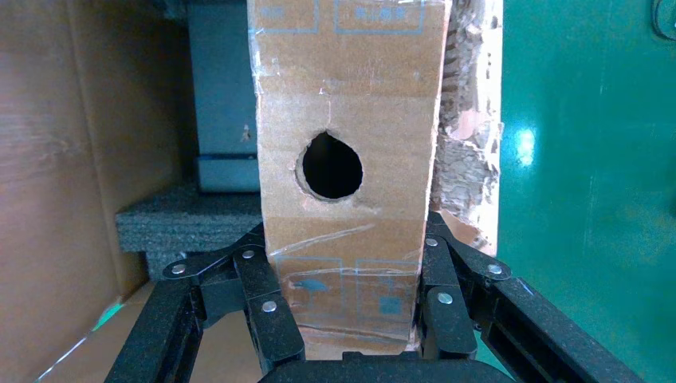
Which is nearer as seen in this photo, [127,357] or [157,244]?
[127,357]

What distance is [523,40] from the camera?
1.136ft

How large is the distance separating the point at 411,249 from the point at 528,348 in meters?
0.040

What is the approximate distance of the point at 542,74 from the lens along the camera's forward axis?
35.7cm

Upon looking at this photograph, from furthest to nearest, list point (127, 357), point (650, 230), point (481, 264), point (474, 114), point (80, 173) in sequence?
point (650, 230) > point (80, 173) > point (474, 114) > point (481, 264) > point (127, 357)

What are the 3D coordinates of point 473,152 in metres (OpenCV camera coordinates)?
(0.085, -0.027, 0.221)

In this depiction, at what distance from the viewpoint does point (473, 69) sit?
0.688 ft

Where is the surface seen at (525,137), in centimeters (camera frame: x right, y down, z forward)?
(20.1, -6.3, 37.6)

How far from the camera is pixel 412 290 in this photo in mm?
109

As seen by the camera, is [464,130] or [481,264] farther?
[464,130]

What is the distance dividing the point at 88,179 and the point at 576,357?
36.0 centimetres

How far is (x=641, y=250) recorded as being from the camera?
0.419m

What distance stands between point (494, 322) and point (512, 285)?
1.3 cm

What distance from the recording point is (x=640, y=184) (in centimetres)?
39.4

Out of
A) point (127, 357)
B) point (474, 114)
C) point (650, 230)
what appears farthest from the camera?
point (650, 230)

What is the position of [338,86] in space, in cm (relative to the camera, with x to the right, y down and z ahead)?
(0.0, -2.7, 8.7)

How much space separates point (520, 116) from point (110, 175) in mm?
417

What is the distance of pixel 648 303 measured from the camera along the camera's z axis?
0.443 metres

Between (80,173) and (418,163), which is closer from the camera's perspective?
(418,163)

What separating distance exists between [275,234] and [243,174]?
28.6 centimetres

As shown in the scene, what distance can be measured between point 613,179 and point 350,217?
424mm

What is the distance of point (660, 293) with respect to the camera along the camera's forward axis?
43.8 cm

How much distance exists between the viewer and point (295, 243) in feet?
0.349
